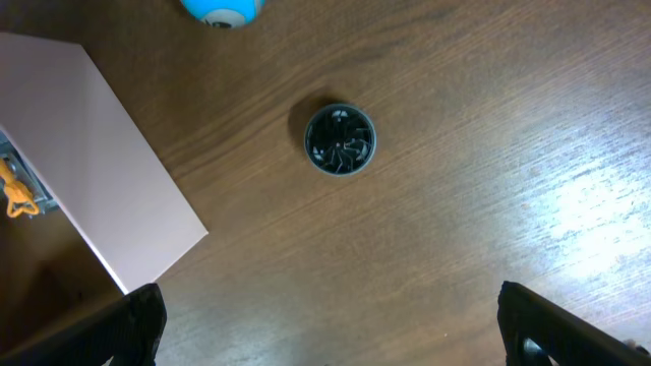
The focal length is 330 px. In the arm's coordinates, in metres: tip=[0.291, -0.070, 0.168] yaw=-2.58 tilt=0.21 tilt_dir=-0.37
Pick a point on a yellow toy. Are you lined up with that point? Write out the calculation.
Yellow toy: at (18, 194)
Spot straight below the gripper: (350, 174)
Error right in the image ≈ -0.223 m
Error up in the image ≈ -0.010 m
Image right, in the arm's axes = (cos(yaw), sin(yaw)) = (cos(-2.58), sin(-2.58)) = (-0.846, -0.533)
Image up, in the arm's axes = (-sin(yaw), cos(yaw)) = (0.533, -0.846)
Move = error right × image right + error up × image up = -0.223 × (-0.846, -0.533) + (-0.010) × (0.533, -0.846) = (0.183, 0.127) m
Target = tip + move = (0.291, -0.070) + (0.183, 0.127) = (0.474, 0.057) m
Length of the move = √(0.183² + 0.127²) = 0.223 m
Lined up (within 0.02 m)? 0.223 ≥ 0.02, so no
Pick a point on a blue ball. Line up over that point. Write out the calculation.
Blue ball: at (231, 18)
Spot straight below the gripper: (350, 174)
Error right in the image ≈ -0.077 m
Error up in the image ≈ 0.104 m
Image right, in the arm's axes = (cos(yaw), sin(yaw)) = (cos(-2.58), sin(-2.58)) = (-0.846, -0.533)
Image up, in the arm's axes = (-sin(yaw), cos(yaw)) = (0.533, -0.846)
Move = error right × image right + error up × image up = -0.077 × (-0.846, -0.533) + 0.104 × (0.533, -0.846) = (0.121, -0.047) m
Target = tip + move = (0.291, -0.070) + (0.121, -0.047) = (0.412, -0.117) m
Length of the move = √(0.121² + (-0.047)²) = 0.130 m
Lined up to begin with (within 0.02 m)? 0.130 ≥ 0.02, so no
